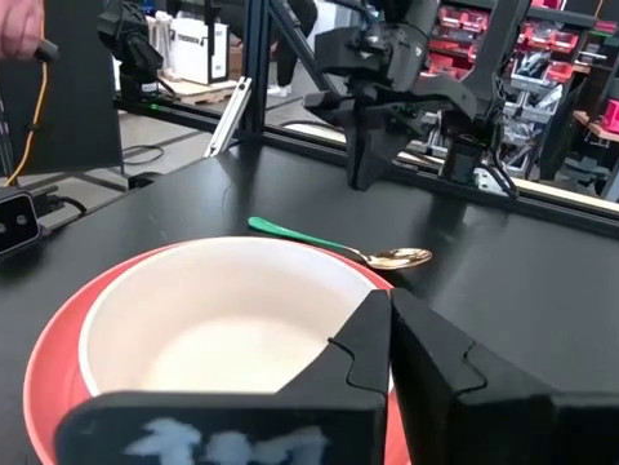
the depth at the spot at pixel [374, 362]? (Unit: inches)
2.6in
Of the spot at pixel [578, 388] and the spot at pixel [431, 423], which is a longer way from the camera?
the spot at pixel [578, 388]
I want to know how far the spot at pixel [181, 220] is from the camera. (Unit: inches)
18.2in
